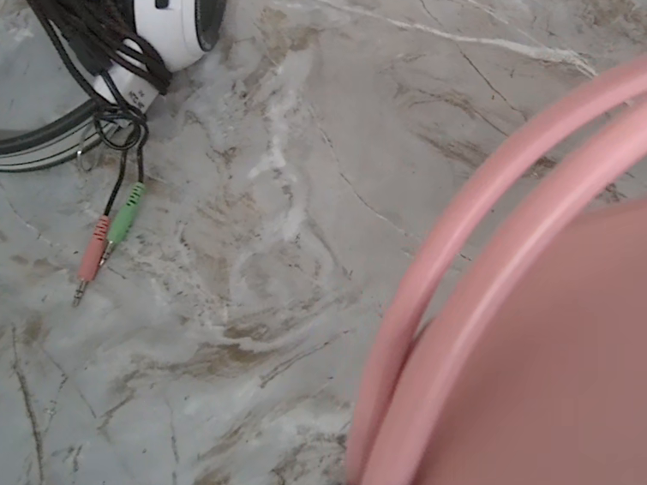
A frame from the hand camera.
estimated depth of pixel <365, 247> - 347 mm
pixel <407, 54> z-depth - 413 mm
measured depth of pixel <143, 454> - 299 mm
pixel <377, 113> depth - 390 mm
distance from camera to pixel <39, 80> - 393 mm
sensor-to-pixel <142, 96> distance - 356 mm
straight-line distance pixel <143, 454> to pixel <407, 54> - 292 mm
